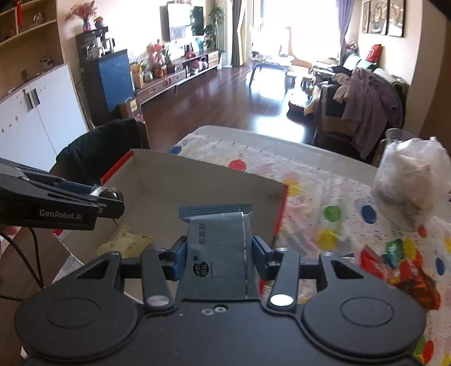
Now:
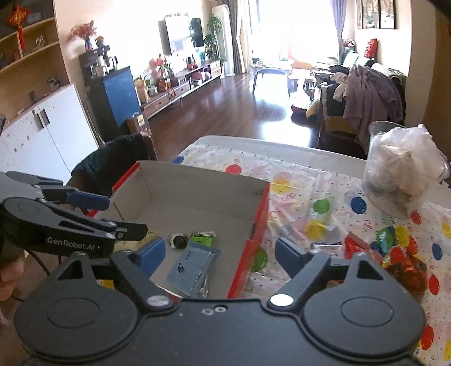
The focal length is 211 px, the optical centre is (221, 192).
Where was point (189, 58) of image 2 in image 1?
[187, 46]
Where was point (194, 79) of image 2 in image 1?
[191, 67]
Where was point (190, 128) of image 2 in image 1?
[183, 117]
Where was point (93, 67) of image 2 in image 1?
[89, 48]
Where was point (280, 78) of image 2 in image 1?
[278, 74]
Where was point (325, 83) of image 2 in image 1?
[326, 83]
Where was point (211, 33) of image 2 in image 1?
[212, 23]
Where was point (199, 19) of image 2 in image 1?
[201, 8]
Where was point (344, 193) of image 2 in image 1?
[354, 200]
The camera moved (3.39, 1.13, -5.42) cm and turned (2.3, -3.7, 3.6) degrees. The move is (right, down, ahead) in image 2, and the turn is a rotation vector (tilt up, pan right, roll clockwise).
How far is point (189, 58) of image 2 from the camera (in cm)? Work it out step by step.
Same point in image 1: (187, 46)
Lens distortion: too large to triangulate
Estimated depth ≈ 322.7 cm
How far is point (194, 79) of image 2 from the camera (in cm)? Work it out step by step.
Same point in image 1: (191, 67)
Lens distortion: too large to triangulate
Estimated depth ≈ 319.1 cm
